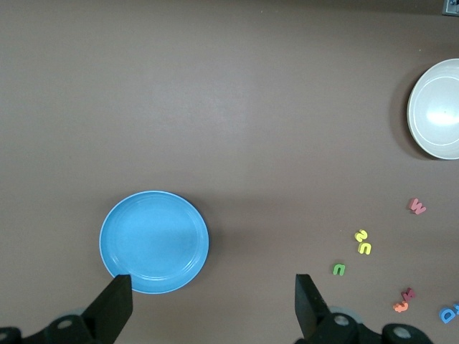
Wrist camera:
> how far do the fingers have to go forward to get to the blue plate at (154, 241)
About 361 mm.
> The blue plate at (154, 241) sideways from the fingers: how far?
Left 139 mm.
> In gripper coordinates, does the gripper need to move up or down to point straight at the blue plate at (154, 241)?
Down.
